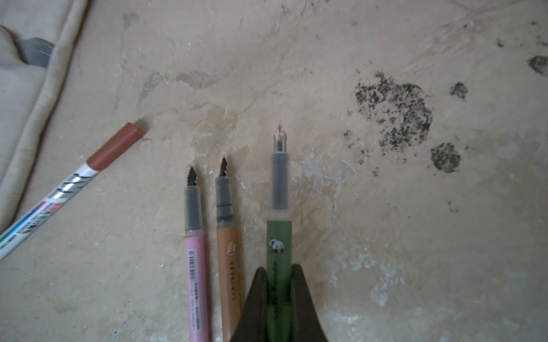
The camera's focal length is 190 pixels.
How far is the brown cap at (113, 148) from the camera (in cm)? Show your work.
Actual span ≈ 4.2 cm
Opposite edges: (91, 168), (137, 128)
Apparent span = √((137 − 91)² + (168 − 128)²) = 61 px
Depth = focal length × actual span / apparent span = 190 × 4.2 / 61 = 13.1 cm
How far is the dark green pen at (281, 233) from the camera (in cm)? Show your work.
Actual span ≈ 1.1 cm
Opposite edges: (267, 233), (291, 233)
Apparent span = 291 − 267 = 24 px
Depth = focal length × actual span / apparent span = 190 × 1.1 / 24 = 8.7 cm
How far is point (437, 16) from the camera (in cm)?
14.7
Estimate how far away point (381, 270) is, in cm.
11.6
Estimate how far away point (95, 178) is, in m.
0.145
